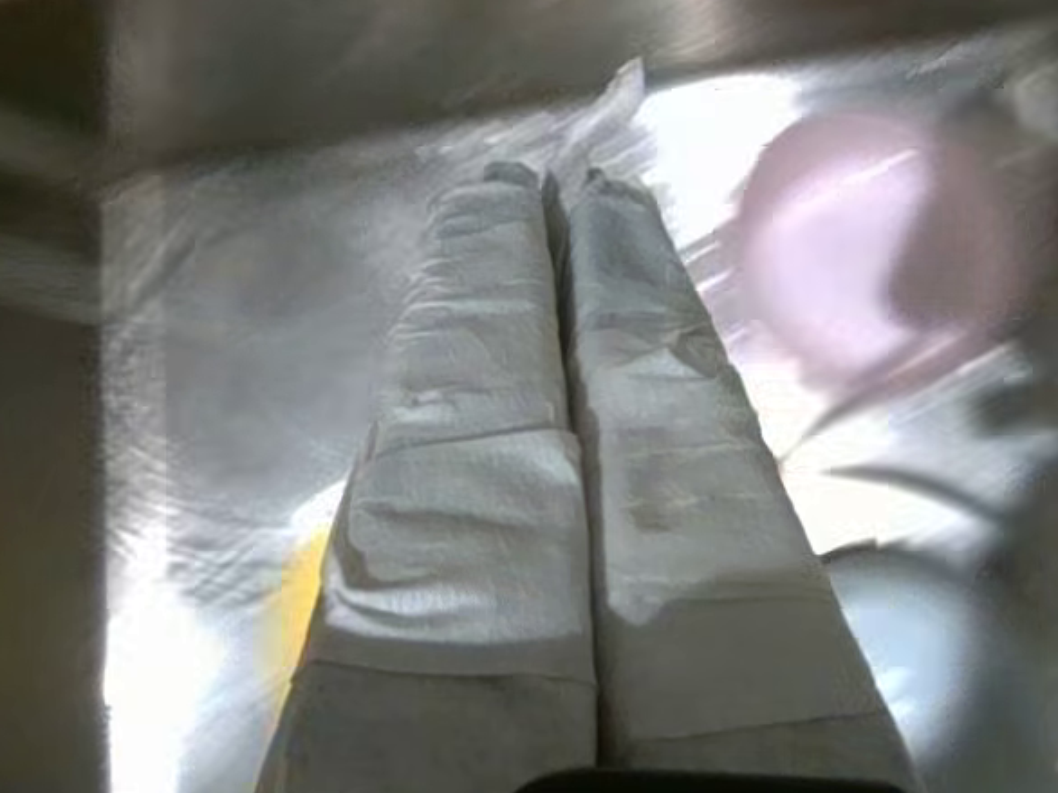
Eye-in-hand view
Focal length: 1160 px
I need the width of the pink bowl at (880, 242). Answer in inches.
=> Something like 4.1 inches.
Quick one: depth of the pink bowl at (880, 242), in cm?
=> About 46.1 centimeters from the camera.
